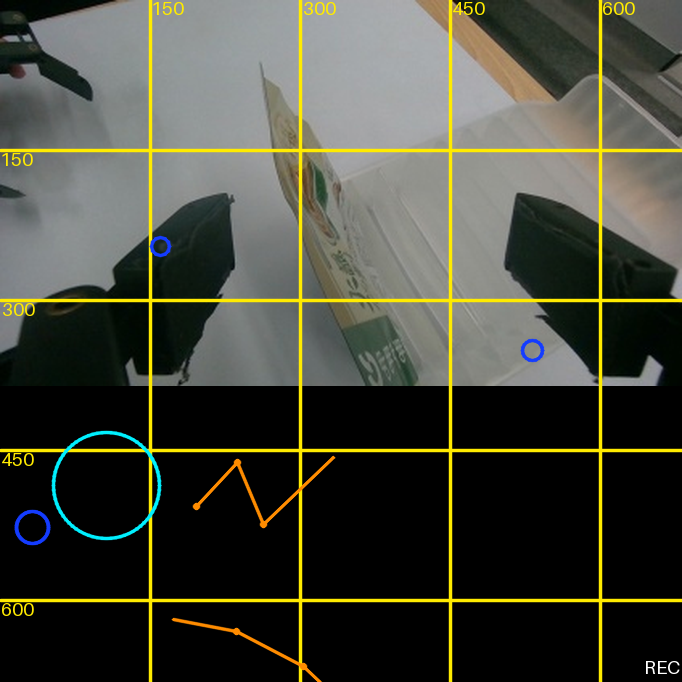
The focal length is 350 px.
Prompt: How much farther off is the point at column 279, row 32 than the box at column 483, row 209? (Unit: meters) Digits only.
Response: 0.119

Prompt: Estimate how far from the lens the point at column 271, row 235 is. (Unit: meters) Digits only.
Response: 0.279

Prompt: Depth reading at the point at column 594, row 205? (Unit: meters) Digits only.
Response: 0.243

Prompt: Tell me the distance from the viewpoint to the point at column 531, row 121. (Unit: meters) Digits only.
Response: 0.267

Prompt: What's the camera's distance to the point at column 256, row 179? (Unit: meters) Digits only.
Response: 0.302

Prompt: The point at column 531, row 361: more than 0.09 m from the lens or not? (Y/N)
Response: Y

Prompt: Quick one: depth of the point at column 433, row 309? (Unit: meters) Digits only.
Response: 0.253

